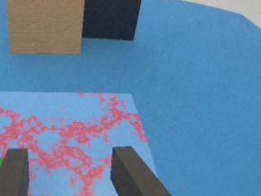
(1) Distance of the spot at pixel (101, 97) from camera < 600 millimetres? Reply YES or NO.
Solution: YES
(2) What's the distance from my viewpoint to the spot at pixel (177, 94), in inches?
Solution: Around 80.7 inches.
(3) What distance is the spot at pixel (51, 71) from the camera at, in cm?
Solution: The spot at pixel (51, 71) sits about 190.6 centimetres away.
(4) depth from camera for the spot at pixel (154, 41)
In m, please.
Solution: 2.777 metres or so.
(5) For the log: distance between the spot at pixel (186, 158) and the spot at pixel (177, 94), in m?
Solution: roughly 0.659 metres
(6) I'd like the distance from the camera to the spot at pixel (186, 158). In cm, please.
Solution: Roughly 153.3 centimetres from the viewpoint.
